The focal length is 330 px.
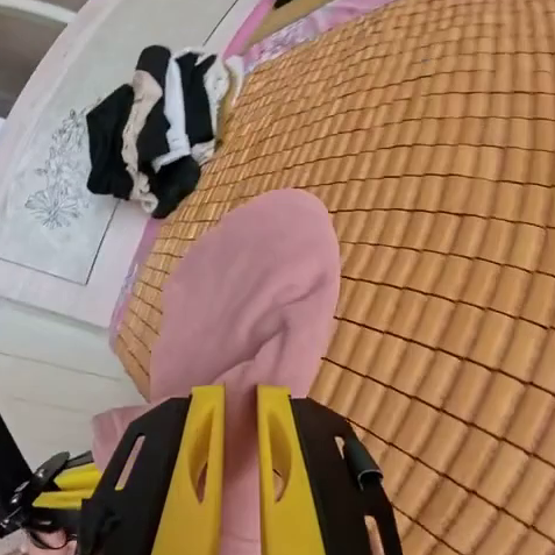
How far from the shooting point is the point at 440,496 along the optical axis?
0.578 ft

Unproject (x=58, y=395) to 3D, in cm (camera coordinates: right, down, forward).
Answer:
(-84.2, 39.9, 101.3)

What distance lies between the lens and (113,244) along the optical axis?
0.965m

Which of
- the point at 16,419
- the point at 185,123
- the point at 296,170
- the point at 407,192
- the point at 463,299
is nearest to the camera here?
the point at 463,299

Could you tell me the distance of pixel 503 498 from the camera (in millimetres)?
147

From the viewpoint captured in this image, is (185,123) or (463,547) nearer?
(463,547)

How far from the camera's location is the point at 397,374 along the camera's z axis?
249 millimetres

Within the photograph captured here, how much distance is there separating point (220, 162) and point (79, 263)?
552 mm

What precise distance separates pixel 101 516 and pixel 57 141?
3.622ft

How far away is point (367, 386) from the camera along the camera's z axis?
0.859 ft

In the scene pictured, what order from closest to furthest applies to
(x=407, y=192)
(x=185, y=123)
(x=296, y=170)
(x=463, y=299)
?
(x=463, y=299), (x=407, y=192), (x=296, y=170), (x=185, y=123)

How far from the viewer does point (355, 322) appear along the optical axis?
30.2 centimetres

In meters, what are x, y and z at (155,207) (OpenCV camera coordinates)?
(-0.324, -0.204, 0.871)

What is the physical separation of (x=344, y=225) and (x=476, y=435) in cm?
25.2

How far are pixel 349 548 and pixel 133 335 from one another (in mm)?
796

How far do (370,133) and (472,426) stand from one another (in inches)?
13.81

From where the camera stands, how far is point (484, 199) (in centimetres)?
26.2

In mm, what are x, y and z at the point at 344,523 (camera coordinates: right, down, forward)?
(17, 53, 58)

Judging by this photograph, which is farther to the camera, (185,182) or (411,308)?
(185,182)

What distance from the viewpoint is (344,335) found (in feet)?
0.993

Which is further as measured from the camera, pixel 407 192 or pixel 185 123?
pixel 185 123

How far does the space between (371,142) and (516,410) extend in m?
0.331

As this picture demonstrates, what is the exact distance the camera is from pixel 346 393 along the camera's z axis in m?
0.273
